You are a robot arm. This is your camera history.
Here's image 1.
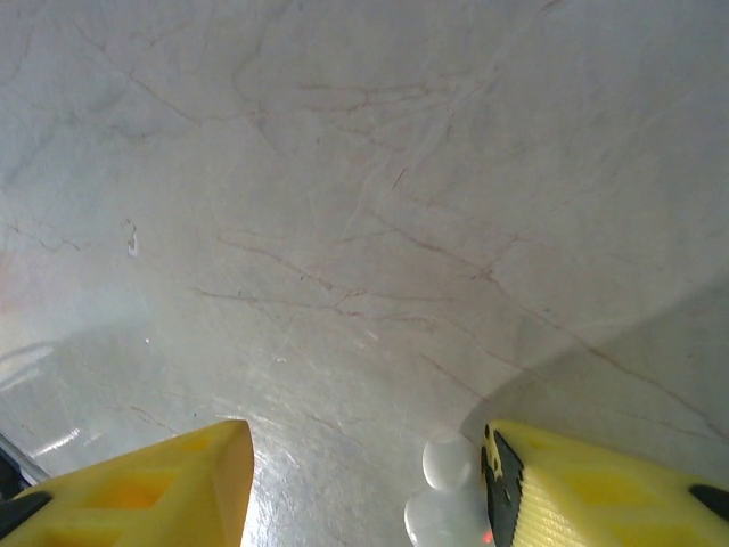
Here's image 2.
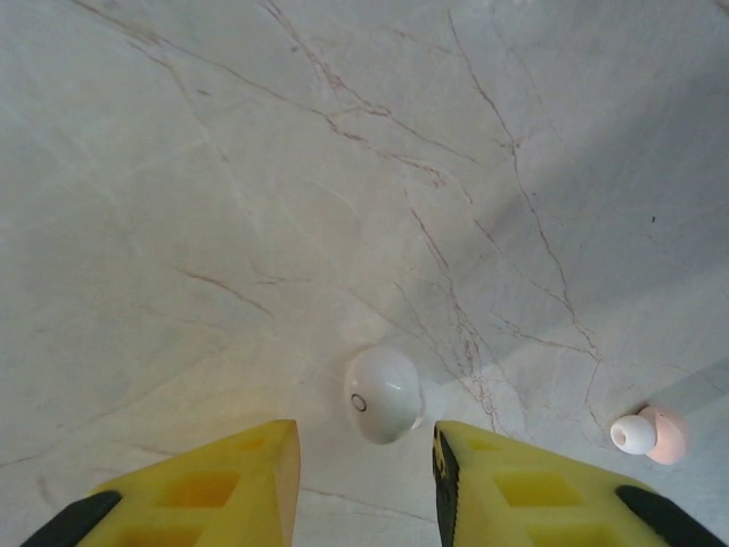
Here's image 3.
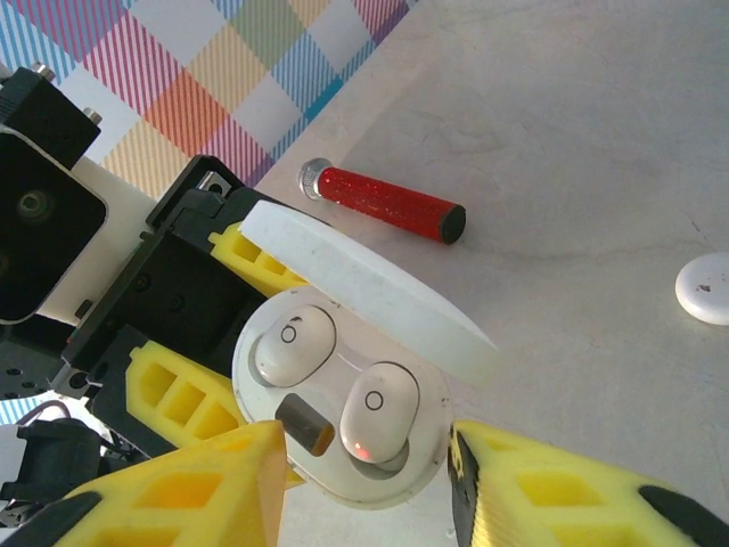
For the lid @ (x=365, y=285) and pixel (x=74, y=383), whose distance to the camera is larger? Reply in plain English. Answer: Pixel (x=74, y=383) is more distant.
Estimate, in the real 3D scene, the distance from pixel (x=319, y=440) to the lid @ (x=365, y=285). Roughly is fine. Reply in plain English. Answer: Around 4 cm.
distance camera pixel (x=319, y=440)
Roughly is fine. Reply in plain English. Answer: Pixel (x=319, y=440) sits about 10 cm away.
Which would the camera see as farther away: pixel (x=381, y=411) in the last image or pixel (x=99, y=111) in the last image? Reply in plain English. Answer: Pixel (x=99, y=111) in the last image is further away.
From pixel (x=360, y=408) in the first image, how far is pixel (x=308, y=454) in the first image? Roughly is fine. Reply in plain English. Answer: Somewhere around 3 cm.
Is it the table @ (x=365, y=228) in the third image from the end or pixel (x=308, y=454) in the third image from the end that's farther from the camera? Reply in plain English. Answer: The more distant is pixel (x=308, y=454) in the third image from the end.
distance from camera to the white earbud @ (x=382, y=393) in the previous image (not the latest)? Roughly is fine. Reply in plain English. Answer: Roughly 9 cm.
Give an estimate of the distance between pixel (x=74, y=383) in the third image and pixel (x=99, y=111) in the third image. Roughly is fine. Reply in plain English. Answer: About 54 cm apart.
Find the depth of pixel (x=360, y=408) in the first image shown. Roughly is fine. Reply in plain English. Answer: Somewhere near 11 cm.
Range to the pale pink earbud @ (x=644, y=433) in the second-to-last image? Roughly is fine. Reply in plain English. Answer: That's 14 cm.
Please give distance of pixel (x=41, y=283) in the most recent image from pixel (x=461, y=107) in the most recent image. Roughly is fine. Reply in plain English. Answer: Estimated: 49 cm.
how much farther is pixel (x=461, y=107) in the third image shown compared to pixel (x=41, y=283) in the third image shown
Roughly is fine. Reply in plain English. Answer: About 40 cm.
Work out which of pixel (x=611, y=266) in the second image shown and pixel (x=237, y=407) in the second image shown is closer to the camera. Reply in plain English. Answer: Pixel (x=237, y=407) in the second image shown is the nearer one.
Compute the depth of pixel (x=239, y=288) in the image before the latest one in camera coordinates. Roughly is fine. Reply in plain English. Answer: Approximately 8 cm.
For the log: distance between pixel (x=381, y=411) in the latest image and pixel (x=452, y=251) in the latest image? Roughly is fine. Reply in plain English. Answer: The distance is about 35 cm.
